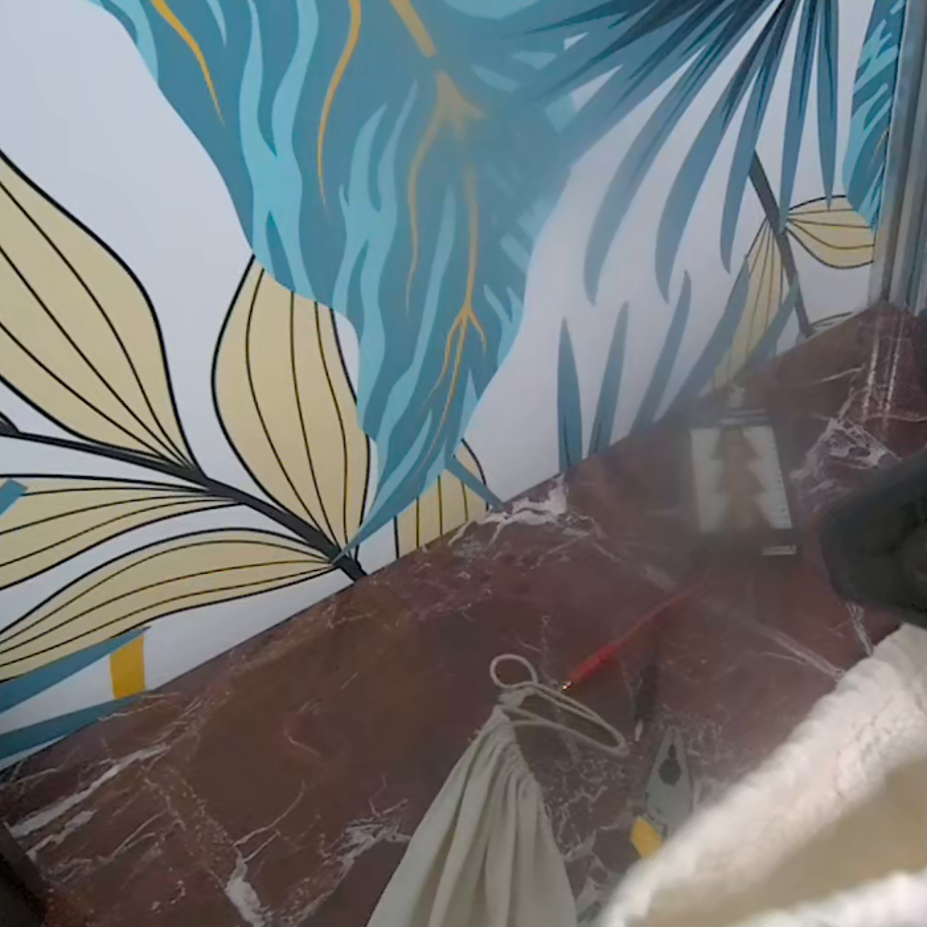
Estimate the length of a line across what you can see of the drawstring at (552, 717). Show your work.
Actual size ≈ 7.9 cm
Opposite edges: (491, 670), (596, 751)
Apparent size = √((596 − 491)² + (751 − 670)²) = 133 px
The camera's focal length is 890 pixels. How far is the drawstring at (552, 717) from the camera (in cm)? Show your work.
Distance = focal length × actual size / apparent size = 890 × 7.9 / 133 = 52.9 cm
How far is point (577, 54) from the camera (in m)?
0.529
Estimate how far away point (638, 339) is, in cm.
66.4
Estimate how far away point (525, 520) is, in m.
0.615
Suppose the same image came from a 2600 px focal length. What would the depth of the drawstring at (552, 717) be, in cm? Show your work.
Distance = focal length × actual size / apparent size = 2600 × 7.9 / 133 = 154.4 cm
